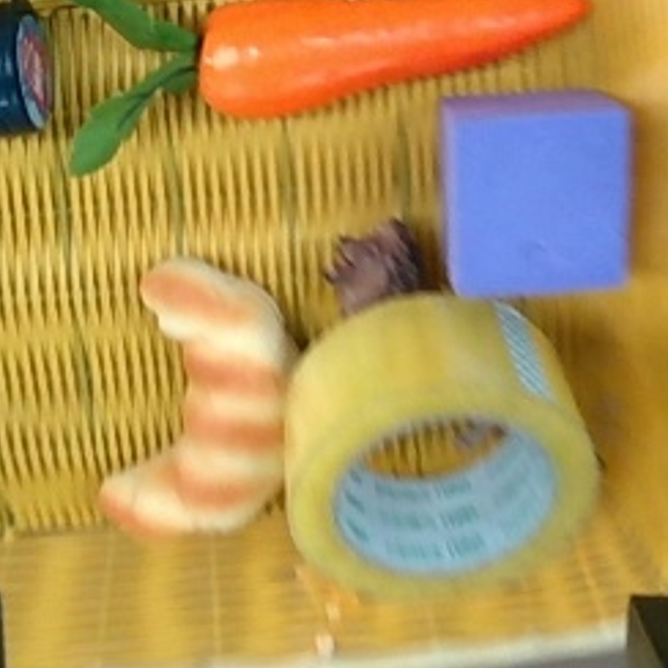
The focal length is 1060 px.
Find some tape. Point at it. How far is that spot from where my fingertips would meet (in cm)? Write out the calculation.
Where the fingertips would meet: at (325, 619), depth ≈ 16.4 cm
Tape: at (439, 455), depth ≈ 44.0 cm
Forward = object depth − fingertip depth = 44.0 − 16.4 = 27.6 cm
Right of the fingertips ≈ 2.9 cm
Down from the fingertips ≈ 3.2 cm
Distance = √(forward² + right² + down²) = √(27.6² + 2.9² + 3.2²) = 27.9 cm
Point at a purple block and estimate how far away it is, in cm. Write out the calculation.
Location: (537, 162)
Edge pixels: (534, 95), (542, 295)
Size in the image = √((542 − 534)² + (295 − 95)²) = 200 px
True size ≈ 6.8 cm
Distance = focal length × true size ÷ size in the image = 1060 × 6.8 ÷ 200 = 36.0 cm
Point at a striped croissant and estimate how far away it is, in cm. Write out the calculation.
Location: (214, 477)
Edge pixels: (182, 532), (232, 277)
Size in the image = √((232 − 182)² + (532 − 277)²) = 260 px
True size ≈ 10.5 cm
Distance = focal length × true size ÷ size in the image = 1060 × 10.5 ÷ 260 = 42.8 cm
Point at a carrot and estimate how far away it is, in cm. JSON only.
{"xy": [269, 53], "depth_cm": 37.1}
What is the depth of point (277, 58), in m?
0.372
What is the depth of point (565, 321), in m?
0.432
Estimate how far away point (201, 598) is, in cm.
42.6
